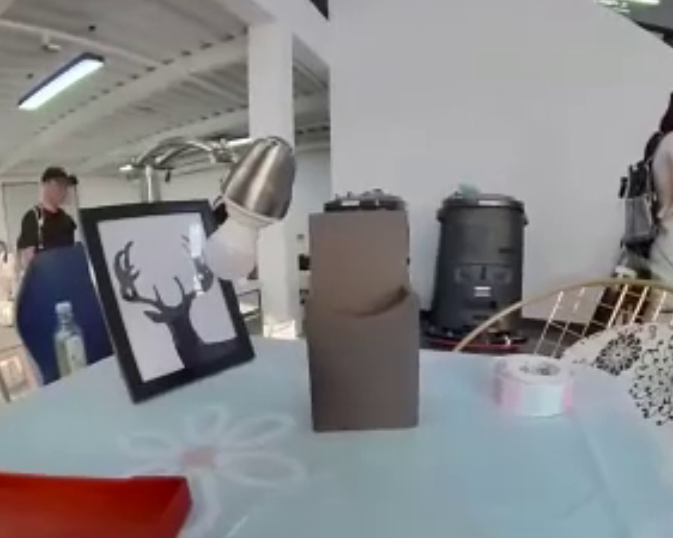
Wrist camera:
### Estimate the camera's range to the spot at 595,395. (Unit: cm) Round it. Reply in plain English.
From the look of it, the spot at 595,395 is 27 centimeters from the camera.

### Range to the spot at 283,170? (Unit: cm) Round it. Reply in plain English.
Relative to the camera, the spot at 283,170 sits at a depth of 30 centimeters.

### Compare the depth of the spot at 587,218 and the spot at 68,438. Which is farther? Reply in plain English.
Comparing the spot at 587,218 with the spot at 68,438, the object at greater depth is the spot at 587,218.

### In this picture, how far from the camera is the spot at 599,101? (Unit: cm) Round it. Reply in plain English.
The image puts the spot at 599,101 at a depth of 242 centimeters.

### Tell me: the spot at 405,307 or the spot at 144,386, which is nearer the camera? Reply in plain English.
Measured from the camera, the closer of the spot at 405,307 and the spot at 144,386 is the spot at 405,307.

